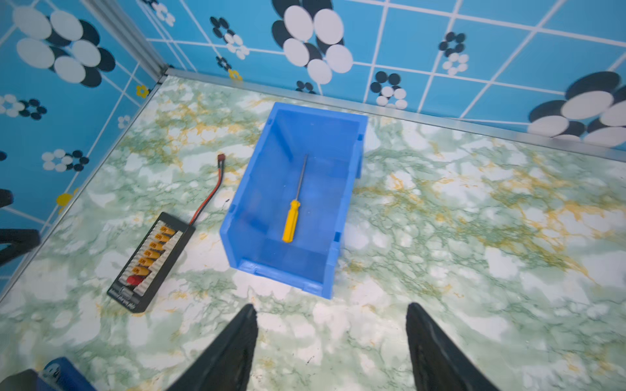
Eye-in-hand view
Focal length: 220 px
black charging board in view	Yes.
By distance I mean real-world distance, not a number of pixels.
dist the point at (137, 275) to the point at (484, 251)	57 cm.
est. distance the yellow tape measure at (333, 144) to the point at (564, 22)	No yellow tape measure in view.
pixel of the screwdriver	(293, 213)
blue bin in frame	Yes.
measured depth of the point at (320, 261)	36 cm.
